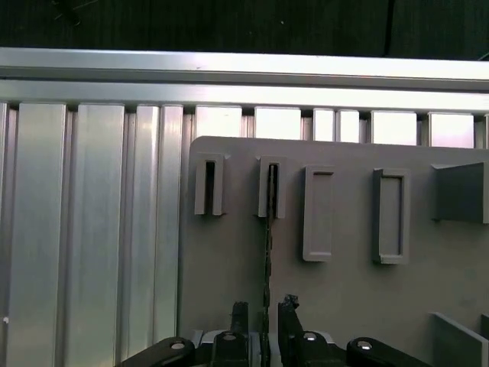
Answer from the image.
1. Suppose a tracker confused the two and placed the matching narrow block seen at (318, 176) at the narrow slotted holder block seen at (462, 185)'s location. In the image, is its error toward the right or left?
Right.
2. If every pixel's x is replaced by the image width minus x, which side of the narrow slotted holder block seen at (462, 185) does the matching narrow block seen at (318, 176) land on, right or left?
Right.
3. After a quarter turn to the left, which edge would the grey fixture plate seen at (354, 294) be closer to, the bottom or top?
Top.
